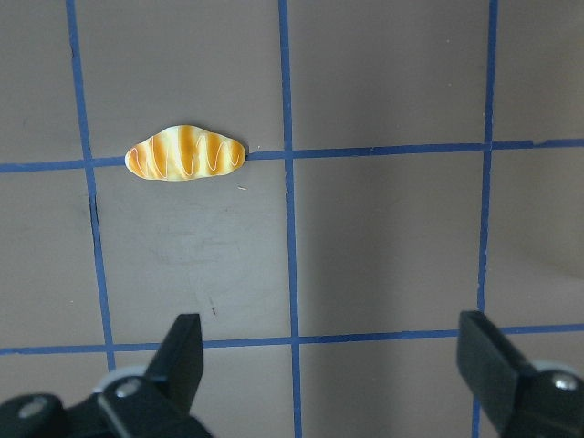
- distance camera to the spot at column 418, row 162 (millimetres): 506
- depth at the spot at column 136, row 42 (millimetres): 476
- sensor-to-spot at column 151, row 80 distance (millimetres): 483
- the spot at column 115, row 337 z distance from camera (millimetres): 539
